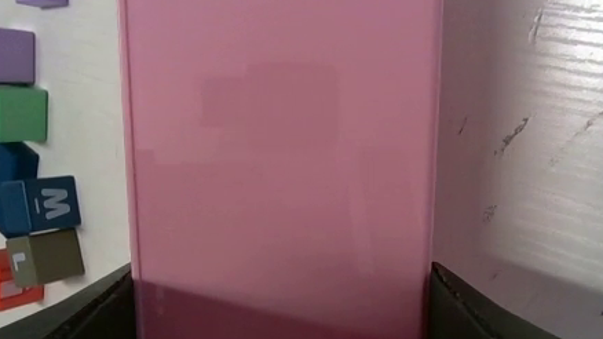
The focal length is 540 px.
After exchanging the two side halves of this picture, would the right half contain the blue brick near [41, 204]?
A) no B) yes
-> B) yes
Annotating this image, I draw a line starting at the gripper and ending at the blue brick near [41, 204]. Does it head right or left?
A) left B) right
-> A) left
